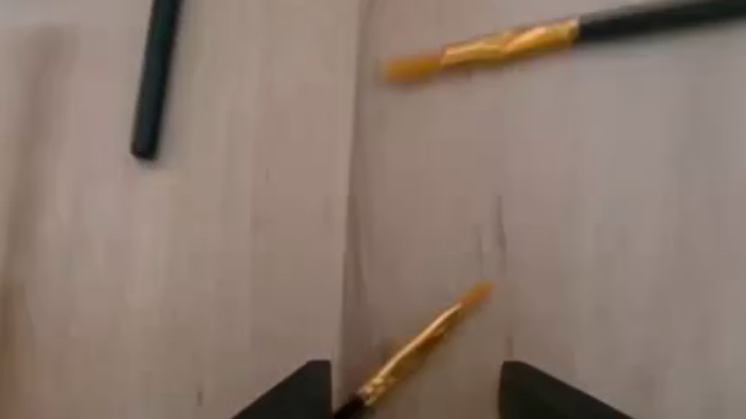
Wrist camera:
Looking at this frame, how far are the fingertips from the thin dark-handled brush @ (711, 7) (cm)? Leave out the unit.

9.8

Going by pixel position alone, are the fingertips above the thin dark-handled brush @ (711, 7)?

no

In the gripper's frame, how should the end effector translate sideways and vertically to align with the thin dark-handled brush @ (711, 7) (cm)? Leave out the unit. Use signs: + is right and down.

6.0, -7.1

